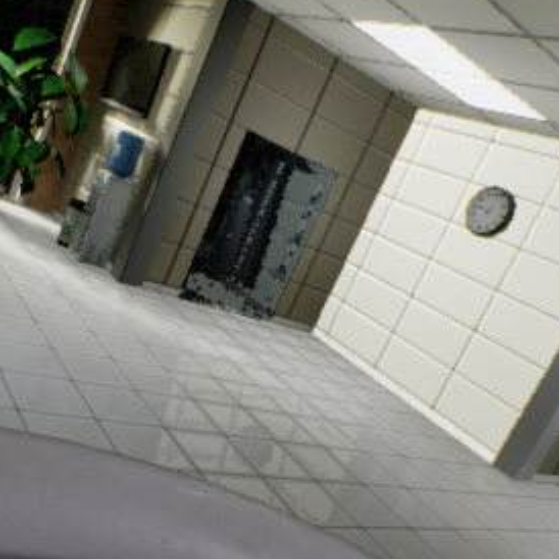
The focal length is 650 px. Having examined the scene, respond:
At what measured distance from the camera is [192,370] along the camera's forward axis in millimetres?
5548

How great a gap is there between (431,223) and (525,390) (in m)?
2.40

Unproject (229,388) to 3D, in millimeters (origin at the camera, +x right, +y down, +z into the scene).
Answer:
(-450, 954, 5512)

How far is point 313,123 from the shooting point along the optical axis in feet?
26.4

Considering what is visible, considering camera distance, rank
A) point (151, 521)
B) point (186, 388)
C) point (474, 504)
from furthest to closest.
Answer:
point (474, 504)
point (186, 388)
point (151, 521)

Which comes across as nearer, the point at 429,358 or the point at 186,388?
the point at 186,388

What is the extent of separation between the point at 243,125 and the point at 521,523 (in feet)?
16.2

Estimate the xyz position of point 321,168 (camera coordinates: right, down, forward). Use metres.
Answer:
(0.47, -1.34, 8.33)

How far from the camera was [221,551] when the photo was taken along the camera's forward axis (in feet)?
3.21

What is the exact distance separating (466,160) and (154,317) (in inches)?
166

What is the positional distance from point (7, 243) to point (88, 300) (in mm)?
1403

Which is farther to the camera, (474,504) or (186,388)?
(474,504)

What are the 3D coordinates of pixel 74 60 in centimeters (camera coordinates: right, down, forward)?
(-245, -254, 773)

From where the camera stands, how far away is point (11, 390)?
3.74 meters

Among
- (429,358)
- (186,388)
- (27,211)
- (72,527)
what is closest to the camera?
(72,527)

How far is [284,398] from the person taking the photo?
591 cm

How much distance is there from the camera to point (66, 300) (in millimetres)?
5843

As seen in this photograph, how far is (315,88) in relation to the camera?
7895 mm

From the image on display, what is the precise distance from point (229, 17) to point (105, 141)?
101 inches

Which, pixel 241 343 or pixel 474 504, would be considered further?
pixel 241 343

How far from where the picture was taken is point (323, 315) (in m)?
9.25

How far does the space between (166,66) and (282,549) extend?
290 inches

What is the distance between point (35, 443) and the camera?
1.04 m
